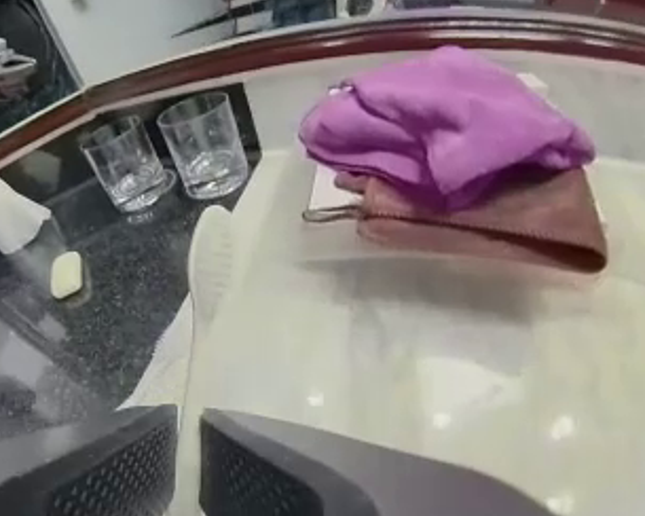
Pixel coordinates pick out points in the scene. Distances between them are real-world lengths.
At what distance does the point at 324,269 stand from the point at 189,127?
0.18 m

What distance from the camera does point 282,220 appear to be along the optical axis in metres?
0.29

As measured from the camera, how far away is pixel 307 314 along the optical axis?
0.718ft

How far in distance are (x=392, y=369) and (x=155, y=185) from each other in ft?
0.99

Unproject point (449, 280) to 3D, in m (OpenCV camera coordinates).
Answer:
(0.088, 0.015, 0.232)

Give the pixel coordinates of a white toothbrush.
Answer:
(195, 301)

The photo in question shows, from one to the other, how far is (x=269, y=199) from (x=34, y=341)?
263 millimetres

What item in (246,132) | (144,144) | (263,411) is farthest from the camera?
(246,132)

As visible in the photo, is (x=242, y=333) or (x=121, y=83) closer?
(x=242, y=333)

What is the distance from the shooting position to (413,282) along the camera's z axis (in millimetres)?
232

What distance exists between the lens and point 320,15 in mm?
752

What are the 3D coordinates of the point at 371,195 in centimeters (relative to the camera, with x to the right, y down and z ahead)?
(3.0, -3.7, 20.2)

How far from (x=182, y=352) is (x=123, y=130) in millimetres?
279

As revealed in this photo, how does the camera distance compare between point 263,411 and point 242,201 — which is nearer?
point 263,411

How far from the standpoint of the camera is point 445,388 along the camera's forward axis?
18.2 cm

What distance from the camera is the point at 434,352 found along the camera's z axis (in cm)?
19.7

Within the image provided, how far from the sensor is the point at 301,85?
0.998ft

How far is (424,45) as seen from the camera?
0.26 m

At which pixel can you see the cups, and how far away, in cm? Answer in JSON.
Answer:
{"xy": [125, 161], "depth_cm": 28.0}
